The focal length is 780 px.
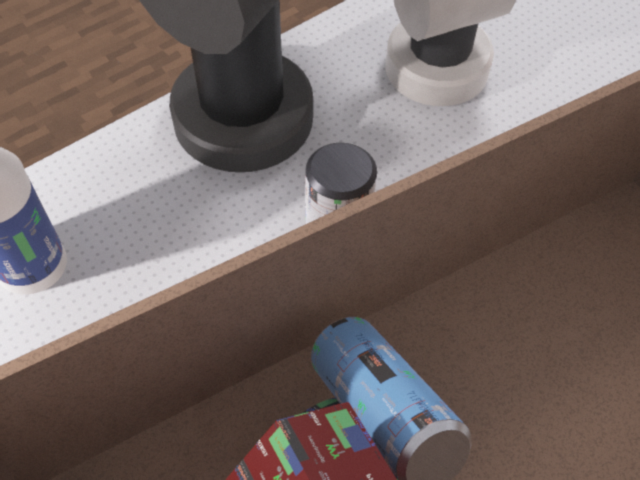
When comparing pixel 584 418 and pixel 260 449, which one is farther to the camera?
pixel 584 418

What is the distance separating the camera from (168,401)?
0.583m

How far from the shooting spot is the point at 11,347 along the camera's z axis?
0.641 meters

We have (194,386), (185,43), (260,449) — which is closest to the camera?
(260,449)

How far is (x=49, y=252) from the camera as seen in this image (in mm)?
645

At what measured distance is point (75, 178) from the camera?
73.4 centimetres

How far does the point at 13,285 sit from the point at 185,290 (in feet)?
0.813

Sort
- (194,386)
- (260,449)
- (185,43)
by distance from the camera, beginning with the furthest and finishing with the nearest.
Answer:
(185,43), (194,386), (260,449)

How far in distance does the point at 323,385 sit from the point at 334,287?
0.301 ft

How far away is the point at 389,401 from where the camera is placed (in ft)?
1.600

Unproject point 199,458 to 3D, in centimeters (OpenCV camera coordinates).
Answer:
(-9.1, 16.4, 59.0)

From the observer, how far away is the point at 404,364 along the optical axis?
0.522 m

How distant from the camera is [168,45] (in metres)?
1.784

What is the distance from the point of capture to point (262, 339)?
58.4cm

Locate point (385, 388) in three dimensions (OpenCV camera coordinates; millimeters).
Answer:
(41, 94, 497)

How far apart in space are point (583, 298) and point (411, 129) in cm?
23.2

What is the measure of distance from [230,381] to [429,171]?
0.229 metres

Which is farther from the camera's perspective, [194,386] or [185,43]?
[185,43]

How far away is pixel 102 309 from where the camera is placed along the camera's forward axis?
0.660 m

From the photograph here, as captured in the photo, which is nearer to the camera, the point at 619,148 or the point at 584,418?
the point at 584,418

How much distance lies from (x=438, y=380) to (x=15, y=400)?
31.8 centimetres

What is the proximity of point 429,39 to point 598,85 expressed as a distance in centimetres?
19.4

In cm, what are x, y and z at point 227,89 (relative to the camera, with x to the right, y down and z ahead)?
(-8.0, -13.1, 68.3)
